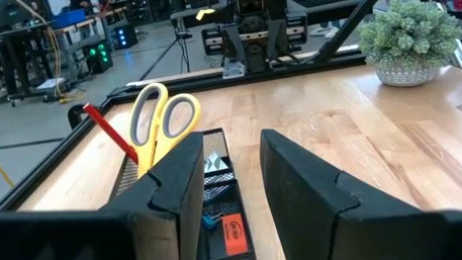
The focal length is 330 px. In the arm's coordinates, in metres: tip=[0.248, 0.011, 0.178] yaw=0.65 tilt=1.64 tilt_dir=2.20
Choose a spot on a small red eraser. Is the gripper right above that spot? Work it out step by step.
Small red eraser: pixel (232, 229)
Going straight down, the gripper lands: below the picture
Offset right in the picture ≈ -0.014 m
Offset up in the picture ≈ 0.173 m
Picture right, in the arm's axes = (cos(yaw), sin(yaw)) = (cos(0.65), sin(0.65)) = (0.796, 0.605)
Picture up, in the arm's axes = (-sin(yaw), cos(yaw)) = (-0.605, 0.796)
Move = offset right * picture right + offset up * picture up = -0.014 * (0.796, 0.605) + 0.173 * (-0.605, 0.796) = (-0.116, 0.129) m
Goal = tip + move = (0.248, 0.011) + (-0.116, 0.129) = (0.132, 0.140) m
Distance to move = sqrt((-0.116)^2 + 0.129^2) = 0.173 m
Lined up (within 0.02 m)? 0.173 >= 0.02, so no
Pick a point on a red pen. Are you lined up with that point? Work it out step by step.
Red pen: pixel (109, 131)
Going straight down, the gripper lands: below the picture
Offset right in the picture ≈ -0.108 m
Offset up in the picture ≈ 0.182 m
Picture right, in the arm's axes = (cos(yaw), sin(yaw)) = (cos(0.65), sin(0.65)) = (0.796, 0.605)
Picture up, in the arm's axes = (-sin(yaw), cos(yaw)) = (-0.605, 0.796)
Move = offset right * picture right + offset up * picture up = -0.108 * (0.796, 0.605) + 0.182 * (-0.605, 0.796) = (-0.196, 0.080) m
Goal = tip + move = (0.248, 0.011) + (-0.196, 0.080) = (0.052, 0.091) m
Distance to move = sqrt((-0.196)^2 + 0.080^2) = 0.212 m
Lined up (within 0.02 m)? 0.212 >= 0.02, so no
